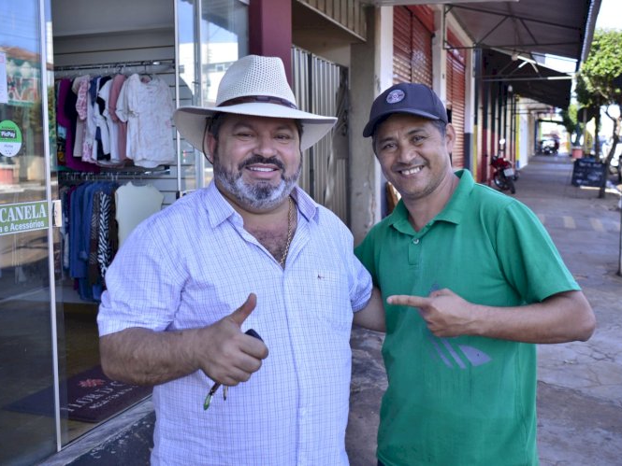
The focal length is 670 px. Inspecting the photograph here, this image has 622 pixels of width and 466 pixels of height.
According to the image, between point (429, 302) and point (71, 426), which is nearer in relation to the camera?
point (429, 302)

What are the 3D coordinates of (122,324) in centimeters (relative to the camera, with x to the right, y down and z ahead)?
(-49, 24, 176)

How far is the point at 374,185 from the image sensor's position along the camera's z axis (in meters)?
9.02

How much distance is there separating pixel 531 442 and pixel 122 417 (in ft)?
9.10

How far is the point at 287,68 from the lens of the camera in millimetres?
6041

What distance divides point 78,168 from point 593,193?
17.8 metres

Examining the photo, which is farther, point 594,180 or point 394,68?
point 594,180

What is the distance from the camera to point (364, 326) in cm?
252

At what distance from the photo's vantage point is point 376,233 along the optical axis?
2.50 m

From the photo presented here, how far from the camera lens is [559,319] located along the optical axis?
76.6 inches

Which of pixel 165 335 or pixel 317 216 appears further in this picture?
pixel 317 216

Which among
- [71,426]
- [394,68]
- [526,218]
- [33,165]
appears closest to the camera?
[526,218]

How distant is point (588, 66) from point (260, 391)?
2104 cm

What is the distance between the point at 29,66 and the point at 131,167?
3.03 m

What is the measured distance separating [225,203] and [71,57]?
18.8 ft

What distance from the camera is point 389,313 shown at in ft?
7.62

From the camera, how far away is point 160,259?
1848 mm

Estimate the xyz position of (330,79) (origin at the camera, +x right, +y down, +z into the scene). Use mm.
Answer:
(244, -1900, 8255)

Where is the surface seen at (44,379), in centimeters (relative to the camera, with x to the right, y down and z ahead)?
(-142, 78, 357)

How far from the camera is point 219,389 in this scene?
1922mm

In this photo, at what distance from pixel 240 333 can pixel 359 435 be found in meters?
2.91

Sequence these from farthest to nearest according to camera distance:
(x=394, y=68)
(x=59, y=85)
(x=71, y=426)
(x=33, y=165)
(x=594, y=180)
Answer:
1. (x=594, y=180)
2. (x=394, y=68)
3. (x=59, y=85)
4. (x=71, y=426)
5. (x=33, y=165)

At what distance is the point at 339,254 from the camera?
222 centimetres
